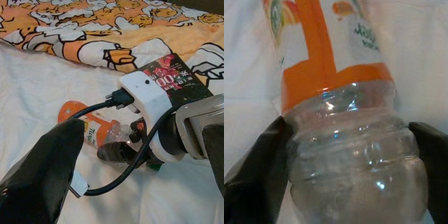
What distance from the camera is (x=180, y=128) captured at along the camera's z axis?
7.10 inches

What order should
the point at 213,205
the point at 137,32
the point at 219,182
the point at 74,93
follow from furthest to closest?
the point at 137,32
the point at 74,93
the point at 213,205
the point at 219,182

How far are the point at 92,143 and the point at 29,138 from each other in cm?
10.9

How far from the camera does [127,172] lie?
0.625ft

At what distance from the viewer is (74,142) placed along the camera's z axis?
0.288ft

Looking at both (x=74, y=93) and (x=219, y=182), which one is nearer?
(x=219, y=182)

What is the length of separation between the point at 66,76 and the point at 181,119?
0.35 metres

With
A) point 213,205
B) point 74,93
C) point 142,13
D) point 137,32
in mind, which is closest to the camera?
point 213,205

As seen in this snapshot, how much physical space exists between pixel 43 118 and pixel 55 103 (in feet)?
0.16

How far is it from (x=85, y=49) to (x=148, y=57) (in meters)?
0.16

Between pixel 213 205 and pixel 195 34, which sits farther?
pixel 195 34

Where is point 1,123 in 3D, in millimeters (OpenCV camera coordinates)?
(-198, 22, 358)

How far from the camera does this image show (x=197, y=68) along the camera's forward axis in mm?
422

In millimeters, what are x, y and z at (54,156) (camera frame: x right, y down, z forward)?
(-20, 16, 69)

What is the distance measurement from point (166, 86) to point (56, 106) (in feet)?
0.76

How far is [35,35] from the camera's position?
54.3 centimetres

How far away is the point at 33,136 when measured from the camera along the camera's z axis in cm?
33.4

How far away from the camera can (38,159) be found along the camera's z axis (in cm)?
6.6

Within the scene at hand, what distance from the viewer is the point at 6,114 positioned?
0.38m

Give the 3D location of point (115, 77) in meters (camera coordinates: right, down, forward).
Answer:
(0.009, -0.083, 0.458)

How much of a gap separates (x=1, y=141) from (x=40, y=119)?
2.77 inches

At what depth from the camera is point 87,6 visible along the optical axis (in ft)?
2.84

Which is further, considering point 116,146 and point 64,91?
point 64,91
